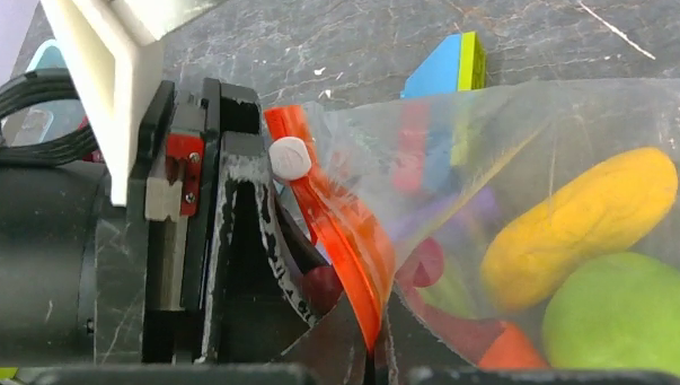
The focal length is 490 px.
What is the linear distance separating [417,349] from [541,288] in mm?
201

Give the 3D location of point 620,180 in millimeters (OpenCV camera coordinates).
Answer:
(160, -7, 265)

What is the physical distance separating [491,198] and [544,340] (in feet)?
0.29

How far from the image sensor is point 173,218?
0.352 ft

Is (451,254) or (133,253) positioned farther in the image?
(451,254)

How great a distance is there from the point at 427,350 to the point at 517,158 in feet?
0.80

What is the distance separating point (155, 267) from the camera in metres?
0.12

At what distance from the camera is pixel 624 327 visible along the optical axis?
0.24 m

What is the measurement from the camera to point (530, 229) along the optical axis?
27.1cm

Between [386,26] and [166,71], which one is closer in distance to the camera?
[386,26]

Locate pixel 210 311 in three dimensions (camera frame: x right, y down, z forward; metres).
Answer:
(-0.031, 0.028, 0.117)

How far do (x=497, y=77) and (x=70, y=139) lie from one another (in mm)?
293

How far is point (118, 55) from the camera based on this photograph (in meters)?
0.09

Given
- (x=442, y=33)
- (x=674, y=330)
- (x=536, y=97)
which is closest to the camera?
(x=674, y=330)

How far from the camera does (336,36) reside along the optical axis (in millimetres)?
433

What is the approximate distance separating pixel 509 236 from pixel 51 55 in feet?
1.68

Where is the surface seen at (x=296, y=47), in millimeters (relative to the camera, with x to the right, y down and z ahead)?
(-38, -129, 453)

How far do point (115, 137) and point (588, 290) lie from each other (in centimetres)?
24.2

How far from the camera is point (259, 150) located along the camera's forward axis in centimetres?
11.4

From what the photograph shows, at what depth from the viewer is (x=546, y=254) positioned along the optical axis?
263 mm

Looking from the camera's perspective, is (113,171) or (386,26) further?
(386,26)

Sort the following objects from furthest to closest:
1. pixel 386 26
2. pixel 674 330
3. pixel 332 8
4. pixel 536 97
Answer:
pixel 332 8
pixel 386 26
pixel 536 97
pixel 674 330

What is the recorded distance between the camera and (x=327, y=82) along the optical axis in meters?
0.42
